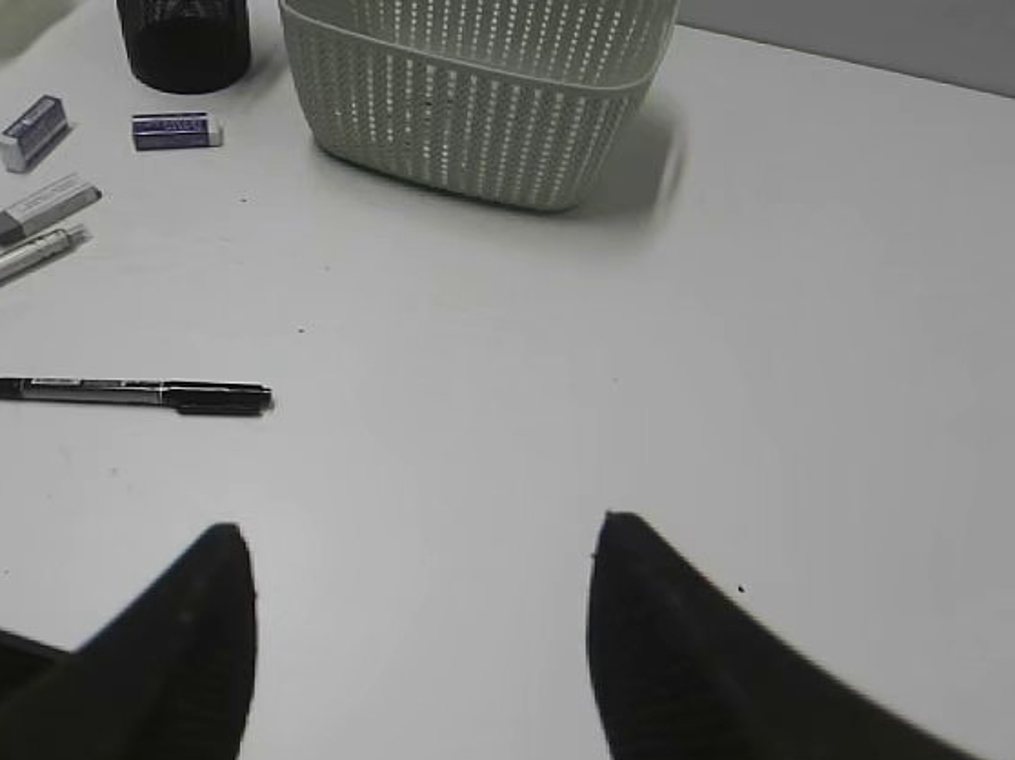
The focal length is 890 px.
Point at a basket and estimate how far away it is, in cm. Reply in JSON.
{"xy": [499, 100], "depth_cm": 45.0}
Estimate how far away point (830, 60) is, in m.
0.626
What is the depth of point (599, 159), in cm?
47.7
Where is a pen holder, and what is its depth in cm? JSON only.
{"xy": [188, 46], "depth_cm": 53.6}
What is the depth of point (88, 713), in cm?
7.5
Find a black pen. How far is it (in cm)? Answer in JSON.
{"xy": [191, 399], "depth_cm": 40.7}
